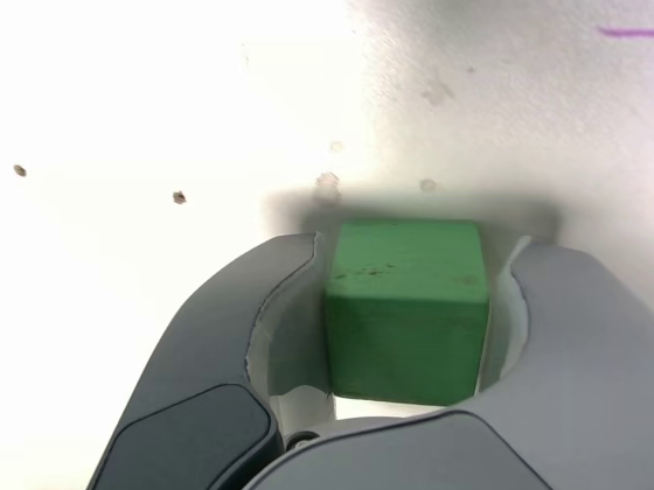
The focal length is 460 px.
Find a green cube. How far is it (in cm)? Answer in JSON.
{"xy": [408, 298], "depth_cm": 11.1}
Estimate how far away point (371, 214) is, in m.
0.143
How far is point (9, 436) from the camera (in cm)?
27.5
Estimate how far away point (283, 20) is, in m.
0.115
